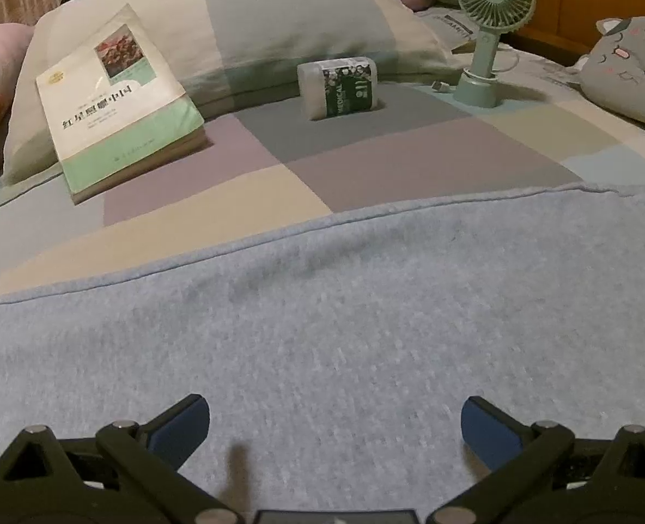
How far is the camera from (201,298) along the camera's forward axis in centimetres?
24.2

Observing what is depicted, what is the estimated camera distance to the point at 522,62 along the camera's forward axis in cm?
70.0

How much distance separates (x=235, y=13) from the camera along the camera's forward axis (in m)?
0.47

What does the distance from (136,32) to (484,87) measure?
1.469 ft

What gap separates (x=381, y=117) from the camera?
43.7cm

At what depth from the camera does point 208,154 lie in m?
0.41

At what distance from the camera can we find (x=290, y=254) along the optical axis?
10.36 inches

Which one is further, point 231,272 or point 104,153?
point 104,153

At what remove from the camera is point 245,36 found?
467mm

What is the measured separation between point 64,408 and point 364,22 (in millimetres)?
563

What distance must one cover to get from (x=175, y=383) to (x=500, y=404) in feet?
0.54

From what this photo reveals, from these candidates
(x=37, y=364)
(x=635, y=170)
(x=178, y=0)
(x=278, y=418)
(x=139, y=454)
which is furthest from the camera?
(x=178, y=0)

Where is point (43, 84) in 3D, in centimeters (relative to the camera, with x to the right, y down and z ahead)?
(-36.6, -24.5, 40.7)

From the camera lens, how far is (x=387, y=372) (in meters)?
0.19

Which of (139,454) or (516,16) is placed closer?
(139,454)

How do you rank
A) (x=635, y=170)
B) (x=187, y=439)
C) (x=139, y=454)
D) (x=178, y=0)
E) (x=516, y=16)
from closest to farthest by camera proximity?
(x=139, y=454), (x=187, y=439), (x=635, y=170), (x=516, y=16), (x=178, y=0)

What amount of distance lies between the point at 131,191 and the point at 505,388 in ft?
1.19

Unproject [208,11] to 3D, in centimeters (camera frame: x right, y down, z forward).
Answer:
(-15.4, -34.2, 46.0)

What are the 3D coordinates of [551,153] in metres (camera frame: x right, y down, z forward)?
(0.236, -0.119, 0.367)

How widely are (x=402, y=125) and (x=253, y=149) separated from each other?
0.16 meters

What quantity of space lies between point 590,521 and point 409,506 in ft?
0.36

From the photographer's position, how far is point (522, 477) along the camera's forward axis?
0.215 feet

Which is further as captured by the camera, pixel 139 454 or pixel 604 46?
pixel 604 46
